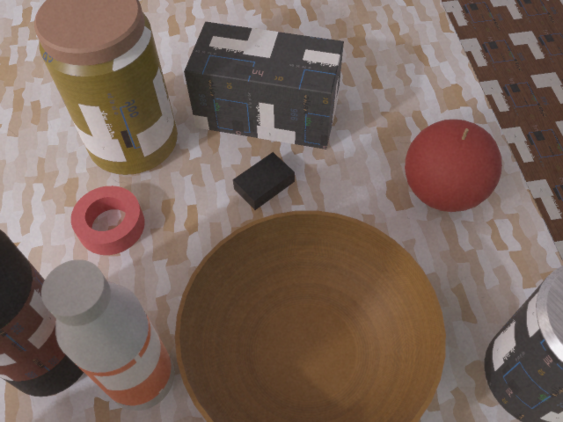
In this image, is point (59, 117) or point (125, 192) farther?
point (59, 117)

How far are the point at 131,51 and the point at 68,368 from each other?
0.221 m

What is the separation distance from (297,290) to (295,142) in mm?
144

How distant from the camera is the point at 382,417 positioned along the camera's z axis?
0.371m

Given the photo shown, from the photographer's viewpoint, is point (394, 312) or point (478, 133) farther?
point (478, 133)

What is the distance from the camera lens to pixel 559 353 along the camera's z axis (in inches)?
12.10

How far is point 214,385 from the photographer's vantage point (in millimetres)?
381

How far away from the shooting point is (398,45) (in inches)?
22.99

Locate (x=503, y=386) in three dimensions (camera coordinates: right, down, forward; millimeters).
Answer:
(145, 114, 378)

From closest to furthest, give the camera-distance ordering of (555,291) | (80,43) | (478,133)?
(555,291) → (80,43) → (478,133)

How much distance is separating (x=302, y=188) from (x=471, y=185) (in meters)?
0.139

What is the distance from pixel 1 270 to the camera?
11.59 inches

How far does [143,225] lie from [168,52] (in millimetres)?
203

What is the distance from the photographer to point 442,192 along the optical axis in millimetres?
438

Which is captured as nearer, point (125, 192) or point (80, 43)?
point (80, 43)

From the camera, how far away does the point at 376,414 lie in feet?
1.234

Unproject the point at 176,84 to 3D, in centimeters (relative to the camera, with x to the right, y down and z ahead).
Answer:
(-10.1, -12.2, 55.9)

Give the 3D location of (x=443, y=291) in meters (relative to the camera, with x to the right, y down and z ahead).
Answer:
(0.124, 0.061, 0.442)

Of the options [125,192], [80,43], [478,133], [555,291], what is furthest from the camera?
[125,192]

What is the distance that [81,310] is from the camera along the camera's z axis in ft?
0.902

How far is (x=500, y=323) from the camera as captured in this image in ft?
1.405

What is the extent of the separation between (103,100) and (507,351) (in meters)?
0.322

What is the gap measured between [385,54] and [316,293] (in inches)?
10.63
